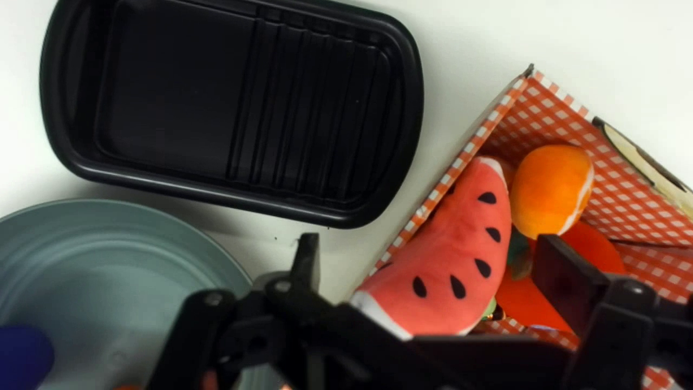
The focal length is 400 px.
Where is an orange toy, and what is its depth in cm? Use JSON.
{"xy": [554, 175], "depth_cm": 22.7}
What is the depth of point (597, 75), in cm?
31.4
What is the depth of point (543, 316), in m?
0.25
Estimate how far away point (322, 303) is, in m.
0.10
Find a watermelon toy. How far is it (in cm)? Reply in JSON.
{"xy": [426, 294], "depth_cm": 17.6}
